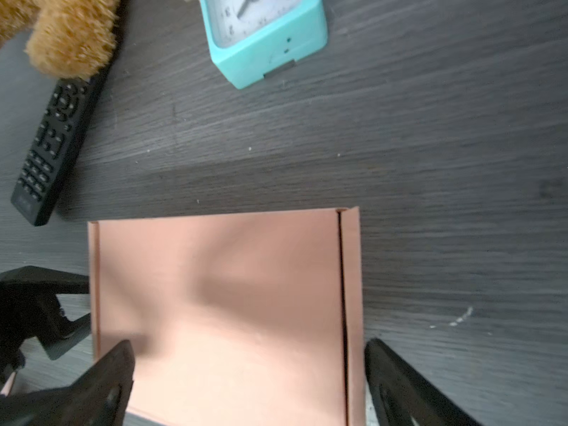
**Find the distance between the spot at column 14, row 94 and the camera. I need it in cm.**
22.7 cm

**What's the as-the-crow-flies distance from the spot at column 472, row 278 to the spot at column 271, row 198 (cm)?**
10.3 cm

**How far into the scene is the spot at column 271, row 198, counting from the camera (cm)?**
14.6 cm

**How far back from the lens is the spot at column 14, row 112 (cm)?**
22.7 cm

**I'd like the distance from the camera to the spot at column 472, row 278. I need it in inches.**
4.7 in

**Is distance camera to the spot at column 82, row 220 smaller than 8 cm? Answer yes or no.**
No

